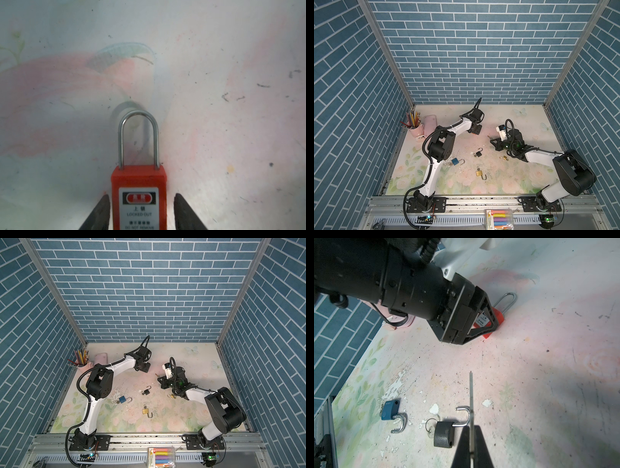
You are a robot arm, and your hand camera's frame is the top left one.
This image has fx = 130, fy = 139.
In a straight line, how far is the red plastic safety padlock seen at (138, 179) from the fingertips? 1.8 centimetres
